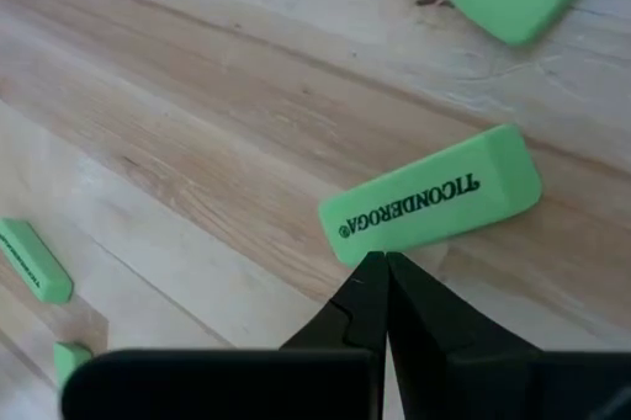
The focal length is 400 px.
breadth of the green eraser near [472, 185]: 2.0 centimeters
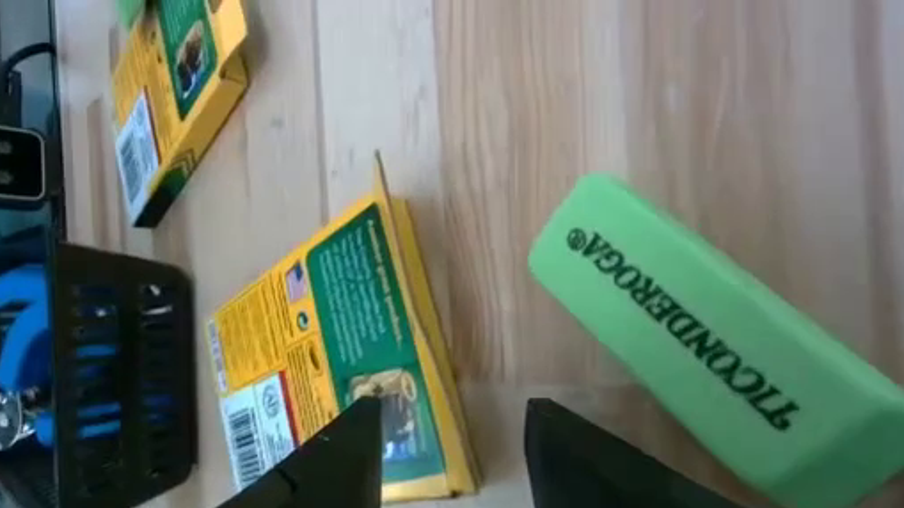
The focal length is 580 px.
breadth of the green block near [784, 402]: 2.1 centimeters
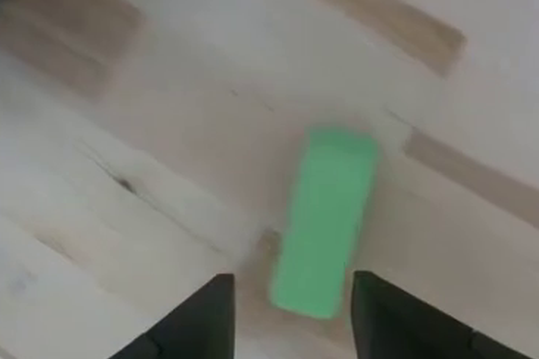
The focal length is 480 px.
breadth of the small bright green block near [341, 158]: 2.2 centimeters
